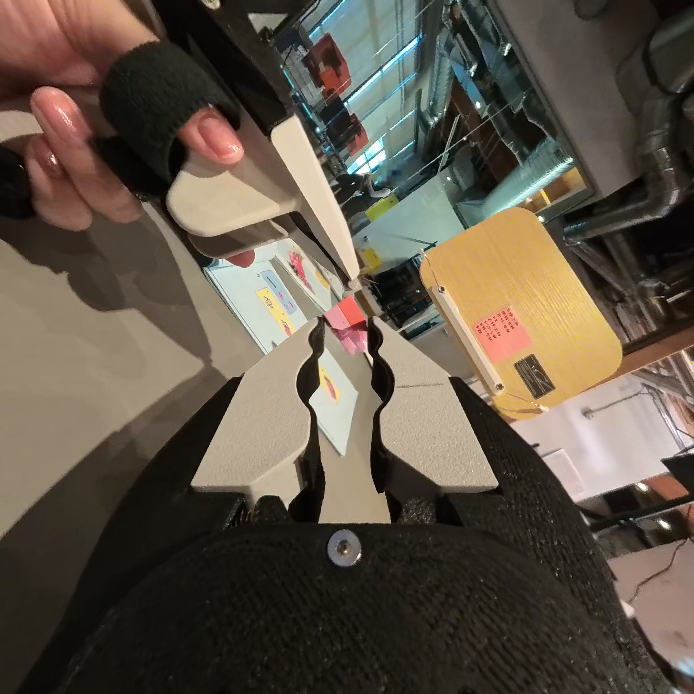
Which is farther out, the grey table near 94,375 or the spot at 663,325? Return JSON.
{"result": "spot at 663,325"}

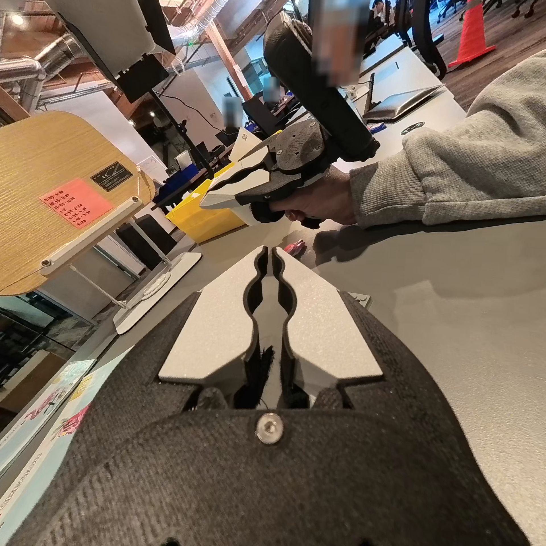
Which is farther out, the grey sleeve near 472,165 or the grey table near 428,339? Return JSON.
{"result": "grey sleeve"}

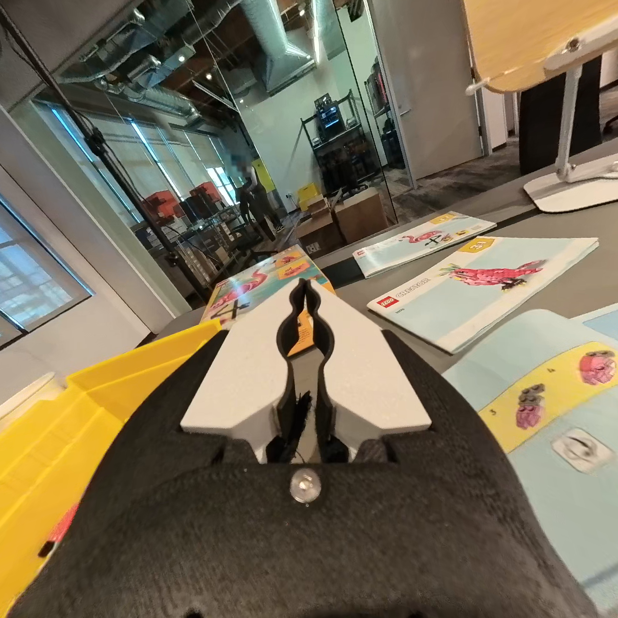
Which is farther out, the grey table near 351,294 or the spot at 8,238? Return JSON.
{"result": "spot at 8,238"}

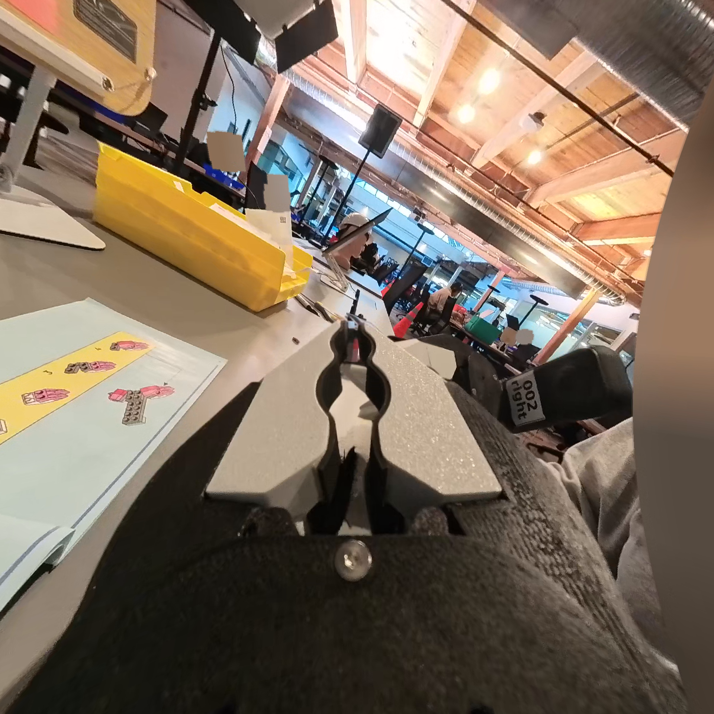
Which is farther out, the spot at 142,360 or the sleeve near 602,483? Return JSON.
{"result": "sleeve near 602,483"}

